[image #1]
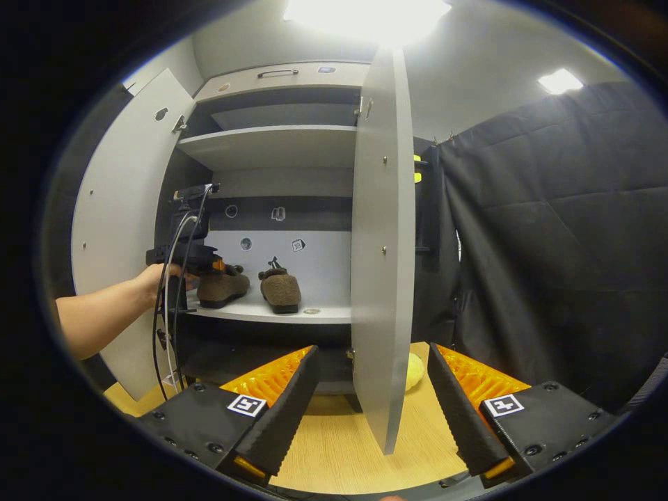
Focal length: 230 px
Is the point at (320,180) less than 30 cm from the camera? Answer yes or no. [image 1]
no
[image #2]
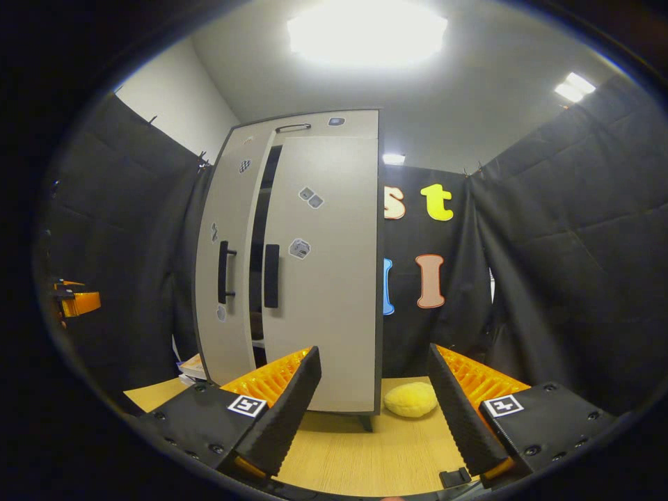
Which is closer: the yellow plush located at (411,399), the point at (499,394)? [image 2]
point at (499,394)
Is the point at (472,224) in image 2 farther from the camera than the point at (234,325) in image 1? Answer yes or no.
yes
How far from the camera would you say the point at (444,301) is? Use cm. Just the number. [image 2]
98.6
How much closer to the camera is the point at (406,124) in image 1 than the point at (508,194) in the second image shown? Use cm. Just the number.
60.2
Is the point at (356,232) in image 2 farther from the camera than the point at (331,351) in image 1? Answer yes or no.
no
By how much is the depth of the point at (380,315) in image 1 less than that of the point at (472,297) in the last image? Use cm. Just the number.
73.2
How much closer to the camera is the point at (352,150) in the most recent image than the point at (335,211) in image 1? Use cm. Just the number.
21.0
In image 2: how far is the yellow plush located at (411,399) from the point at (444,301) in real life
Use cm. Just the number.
63.5
